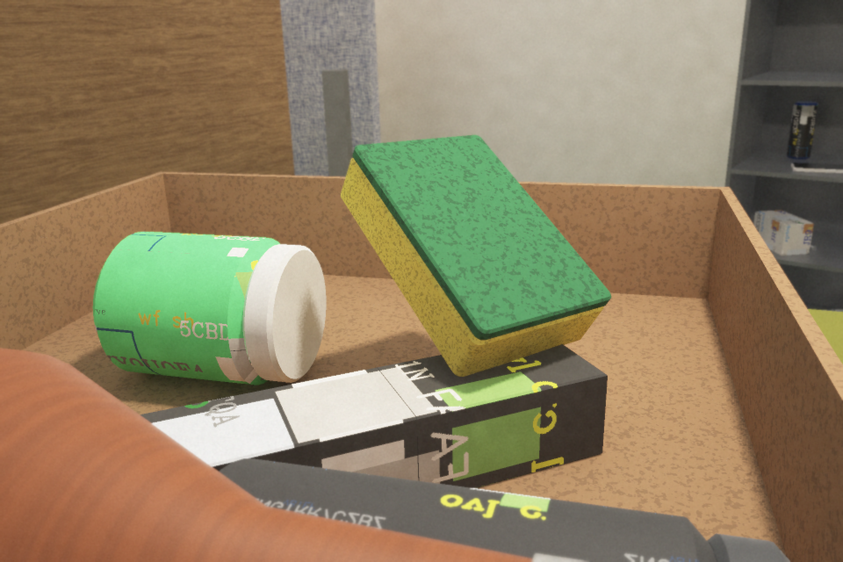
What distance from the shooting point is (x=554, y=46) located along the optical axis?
373.5 cm

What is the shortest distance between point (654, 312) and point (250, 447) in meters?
0.288

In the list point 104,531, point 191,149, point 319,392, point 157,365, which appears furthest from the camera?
point 191,149

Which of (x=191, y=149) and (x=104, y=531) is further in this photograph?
(x=191, y=149)

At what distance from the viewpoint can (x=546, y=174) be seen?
3971 millimetres

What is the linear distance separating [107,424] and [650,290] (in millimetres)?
404

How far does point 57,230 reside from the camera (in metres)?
0.439

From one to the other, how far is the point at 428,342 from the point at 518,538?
0.858ft

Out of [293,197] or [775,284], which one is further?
[293,197]

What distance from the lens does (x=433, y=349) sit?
40.4cm

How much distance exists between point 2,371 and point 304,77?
3.370 m

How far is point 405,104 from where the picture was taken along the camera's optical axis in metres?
4.380

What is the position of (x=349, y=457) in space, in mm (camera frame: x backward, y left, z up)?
(-255, 26, -62)

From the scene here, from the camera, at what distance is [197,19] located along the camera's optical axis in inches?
159.21

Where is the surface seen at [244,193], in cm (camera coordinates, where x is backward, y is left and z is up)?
(-52.6, 12.9, 6.4)

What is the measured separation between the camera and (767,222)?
1.748 metres

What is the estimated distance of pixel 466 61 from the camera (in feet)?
13.303
